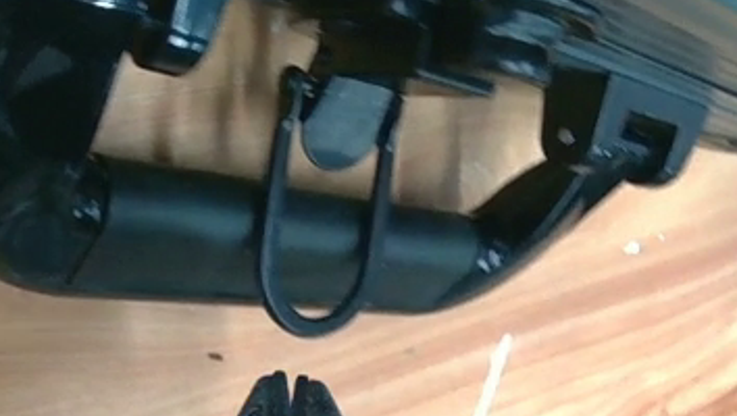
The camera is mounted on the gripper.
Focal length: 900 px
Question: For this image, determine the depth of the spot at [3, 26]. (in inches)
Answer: ~4.3 inches

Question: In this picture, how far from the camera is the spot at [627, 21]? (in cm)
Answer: ~13.6 centimeters

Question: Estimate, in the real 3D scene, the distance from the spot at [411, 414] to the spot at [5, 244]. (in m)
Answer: ~0.126 meters

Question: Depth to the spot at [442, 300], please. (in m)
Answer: ~0.195 meters

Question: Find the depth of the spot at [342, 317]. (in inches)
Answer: ~6.5 inches

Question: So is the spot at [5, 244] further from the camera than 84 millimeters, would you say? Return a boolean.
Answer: true

